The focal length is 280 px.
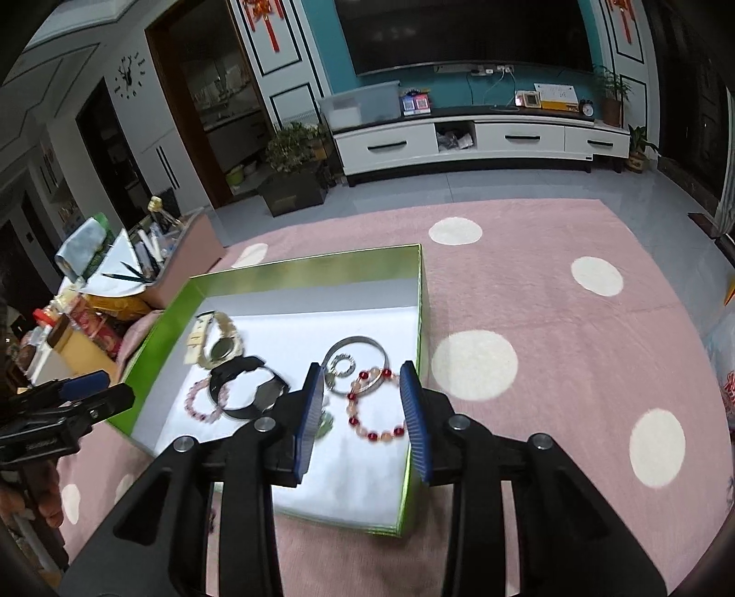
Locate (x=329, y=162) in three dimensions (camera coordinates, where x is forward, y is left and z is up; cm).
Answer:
(176.0, 23.3, 92.5)

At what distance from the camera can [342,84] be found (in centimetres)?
149.9

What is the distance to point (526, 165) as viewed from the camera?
142.0 centimetres

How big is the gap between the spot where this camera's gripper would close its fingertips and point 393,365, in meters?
0.110

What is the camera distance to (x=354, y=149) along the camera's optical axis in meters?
1.543

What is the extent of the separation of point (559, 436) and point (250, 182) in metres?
3.244

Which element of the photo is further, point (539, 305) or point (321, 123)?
point (321, 123)

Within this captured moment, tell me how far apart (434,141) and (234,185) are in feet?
7.534

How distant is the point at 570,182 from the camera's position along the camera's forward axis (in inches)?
49.29

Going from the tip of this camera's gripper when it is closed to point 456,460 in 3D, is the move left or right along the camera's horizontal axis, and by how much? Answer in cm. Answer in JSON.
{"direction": "right", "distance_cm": 2.5}

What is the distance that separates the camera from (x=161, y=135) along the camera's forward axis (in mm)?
1799

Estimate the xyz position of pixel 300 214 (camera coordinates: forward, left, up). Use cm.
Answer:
(163.4, 38.0, 50.6)

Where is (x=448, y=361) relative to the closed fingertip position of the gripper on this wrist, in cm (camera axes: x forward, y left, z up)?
(9.6, -7.0, -1.6)

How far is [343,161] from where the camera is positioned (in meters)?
1.619

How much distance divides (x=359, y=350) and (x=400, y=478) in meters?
0.122

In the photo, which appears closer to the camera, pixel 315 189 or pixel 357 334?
pixel 357 334

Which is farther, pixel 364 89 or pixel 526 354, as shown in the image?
pixel 364 89

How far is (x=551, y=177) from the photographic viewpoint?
4.364 feet

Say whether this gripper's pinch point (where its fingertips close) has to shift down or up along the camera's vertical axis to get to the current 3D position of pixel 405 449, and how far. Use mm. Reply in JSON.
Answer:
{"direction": "down", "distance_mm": 70}

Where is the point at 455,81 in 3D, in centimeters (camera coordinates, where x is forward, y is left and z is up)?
(136.4, -59.4, 141.1)

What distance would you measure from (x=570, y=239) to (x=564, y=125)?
159.8 cm

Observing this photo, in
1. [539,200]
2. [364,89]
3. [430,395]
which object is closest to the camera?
[430,395]

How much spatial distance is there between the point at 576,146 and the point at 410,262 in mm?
1856

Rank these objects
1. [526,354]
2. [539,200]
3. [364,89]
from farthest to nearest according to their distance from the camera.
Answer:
[364,89] → [539,200] → [526,354]

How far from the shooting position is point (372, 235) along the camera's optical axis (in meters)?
0.392

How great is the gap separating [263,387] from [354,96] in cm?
164.4

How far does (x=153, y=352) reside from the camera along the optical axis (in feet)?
0.785
